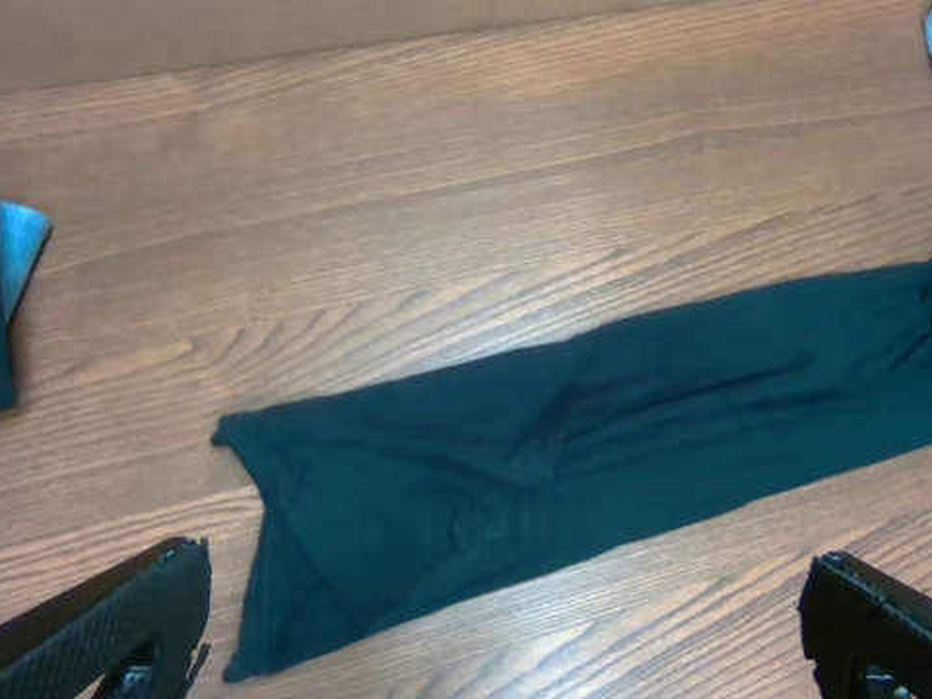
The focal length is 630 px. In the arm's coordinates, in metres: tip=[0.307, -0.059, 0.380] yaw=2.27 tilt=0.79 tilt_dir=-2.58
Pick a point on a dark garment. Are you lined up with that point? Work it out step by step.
Dark garment: at (455, 478)
Spot straight below the gripper: (433, 564)
Error right in the picture ≈ 0.014 m
Error up in the picture ≈ 0.062 m
Picture right, in the arm's axes = (cos(yaw), sin(yaw)) = (cos(2.27), sin(2.27)) = (-0.644, 0.765)
Picture up, in the arm's axes = (-sin(yaw), cos(yaw)) = (-0.765, -0.644)
Move = error right × picture right + error up × picture up = 0.014 × (-0.644, 0.765) + 0.062 × (-0.765, -0.644) = (-0.056, -0.029) m
New position = tip + move = (0.307, -0.059) + (-0.056, -0.029) = (0.251, -0.088) m
Distance to move = √((-0.056)² + (-0.029)²) = 0.063 m
Lined up (within 0.02 m)? 0.063 ≥ 0.02, so no
